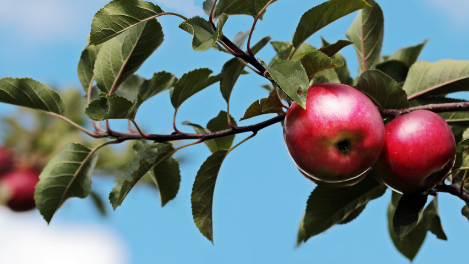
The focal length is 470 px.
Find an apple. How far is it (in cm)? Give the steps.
Position in the image: (334, 133)
Edge pixels: (289, 152), (379, 114)
Apparent size = sqrt((379 - 289)**2 + (152 - 114)**2) = 98 px
Real size ~ 6.6 cm
Distance = focal length * real size / apparent size = 470 * 6.6 / 98 = 31.7 cm
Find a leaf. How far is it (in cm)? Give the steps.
Position in the image: (206, 192)
Edge pixels: (200, 232), (213, 153)
Apparent size = sqrt((213 - 200)**2 + (232 - 153)**2) = 80 px
Real size ~ 6.5 cm
Distance = focal length * real size / apparent size = 470 * 6.5 / 80 = 38.2 cm
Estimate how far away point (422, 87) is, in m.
0.400
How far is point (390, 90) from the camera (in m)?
0.351
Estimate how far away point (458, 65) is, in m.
0.382
